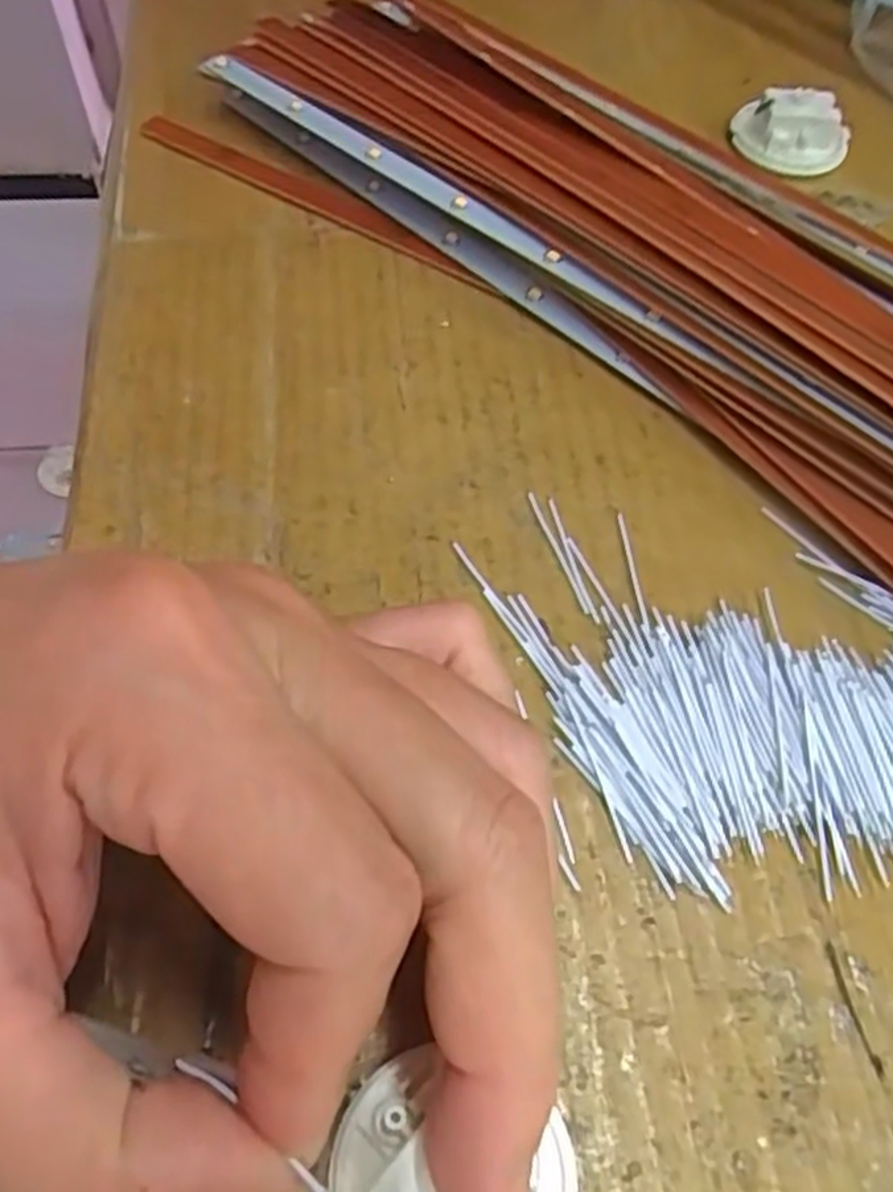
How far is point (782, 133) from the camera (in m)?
0.29
